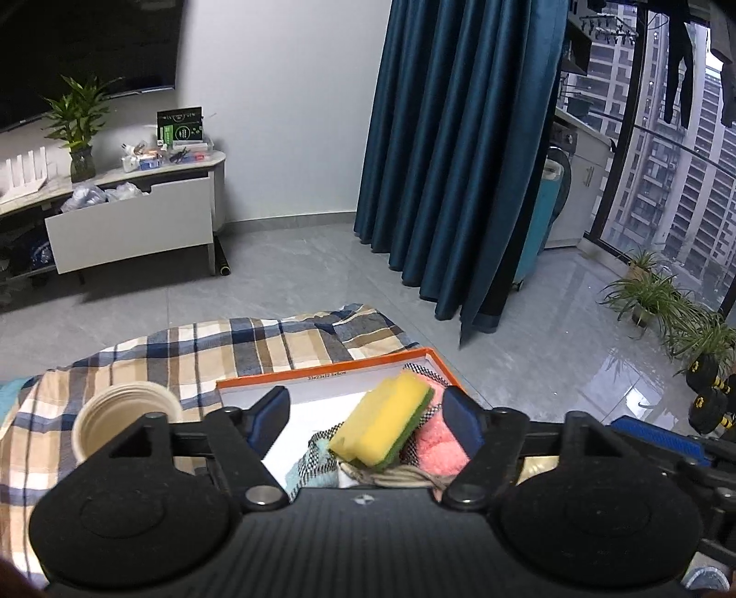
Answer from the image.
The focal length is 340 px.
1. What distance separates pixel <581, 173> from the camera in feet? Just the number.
5.7
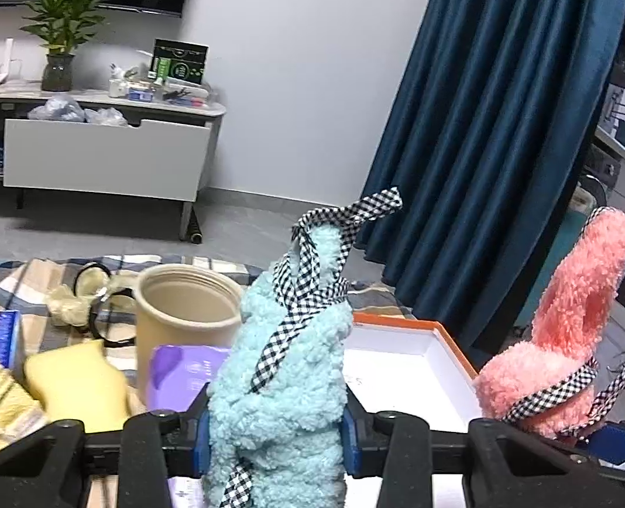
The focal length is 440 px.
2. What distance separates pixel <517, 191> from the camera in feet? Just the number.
3.6
